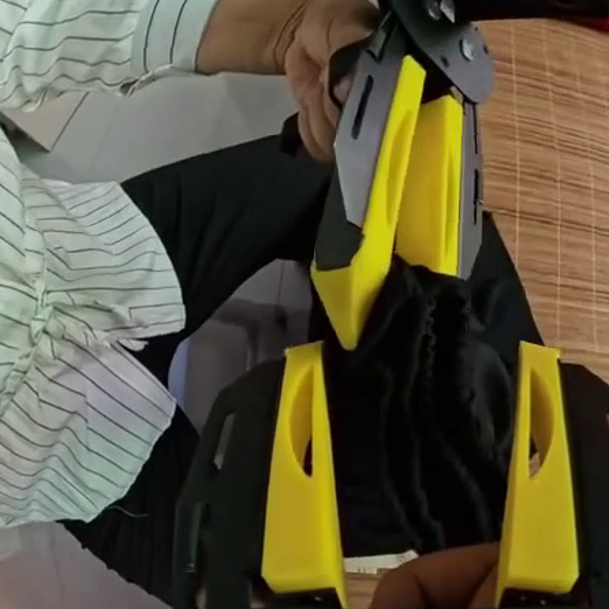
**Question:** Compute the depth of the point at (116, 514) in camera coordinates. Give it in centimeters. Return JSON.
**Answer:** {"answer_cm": 48.3}

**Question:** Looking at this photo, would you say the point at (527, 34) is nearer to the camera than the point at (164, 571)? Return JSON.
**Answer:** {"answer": false}

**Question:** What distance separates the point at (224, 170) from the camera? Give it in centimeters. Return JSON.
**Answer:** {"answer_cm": 61.2}

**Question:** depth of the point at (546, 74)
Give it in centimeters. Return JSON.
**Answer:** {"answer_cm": 61.6}

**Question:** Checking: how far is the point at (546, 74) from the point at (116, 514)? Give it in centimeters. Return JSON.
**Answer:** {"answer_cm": 109.9}

